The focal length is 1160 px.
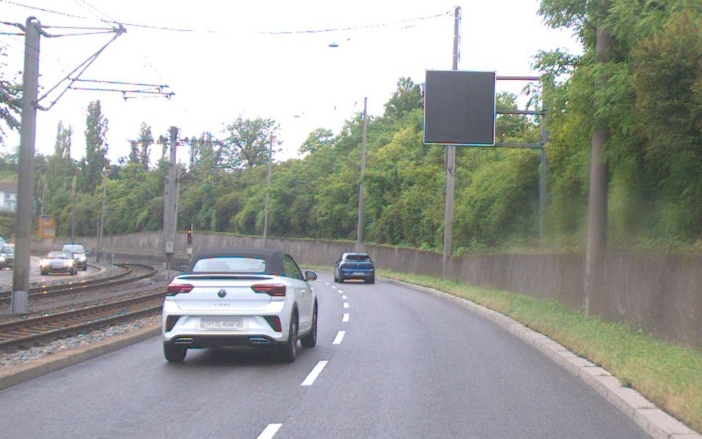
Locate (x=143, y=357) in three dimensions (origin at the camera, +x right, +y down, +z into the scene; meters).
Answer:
(-2.99, 1.92, 17.42)

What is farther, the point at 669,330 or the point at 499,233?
the point at 499,233

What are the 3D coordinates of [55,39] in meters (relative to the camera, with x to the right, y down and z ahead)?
(-7.01, -4.11, 29.14)

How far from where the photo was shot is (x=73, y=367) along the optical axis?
15755 millimetres

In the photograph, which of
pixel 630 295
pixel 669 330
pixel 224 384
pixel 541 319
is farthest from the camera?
pixel 541 319

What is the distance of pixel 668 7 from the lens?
19.7 metres

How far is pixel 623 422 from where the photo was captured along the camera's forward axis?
10510 millimetres

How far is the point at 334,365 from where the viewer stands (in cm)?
1585

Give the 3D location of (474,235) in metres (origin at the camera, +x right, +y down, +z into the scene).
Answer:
(5.50, 0.67, 51.72)

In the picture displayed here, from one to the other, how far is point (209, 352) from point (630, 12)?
995cm

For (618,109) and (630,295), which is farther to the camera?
(618,109)

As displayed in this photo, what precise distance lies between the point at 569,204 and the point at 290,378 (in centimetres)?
2067

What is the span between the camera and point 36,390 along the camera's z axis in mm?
13270

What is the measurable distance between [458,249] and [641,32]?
3527cm

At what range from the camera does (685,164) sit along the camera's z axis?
18659mm

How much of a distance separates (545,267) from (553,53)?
6093 mm

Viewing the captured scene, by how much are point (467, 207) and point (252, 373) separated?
122 feet

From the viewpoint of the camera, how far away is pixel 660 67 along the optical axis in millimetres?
16438

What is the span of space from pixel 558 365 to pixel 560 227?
62.5 ft

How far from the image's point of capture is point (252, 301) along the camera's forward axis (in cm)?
1504

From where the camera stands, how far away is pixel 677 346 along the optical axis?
1452 cm

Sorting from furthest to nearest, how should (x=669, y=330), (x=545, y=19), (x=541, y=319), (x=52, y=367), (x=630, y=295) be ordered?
(x=545, y=19) > (x=541, y=319) > (x=630, y=295) > (x=669, y=330) > (x=52, y=367)

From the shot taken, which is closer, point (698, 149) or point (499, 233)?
point (698, 149)
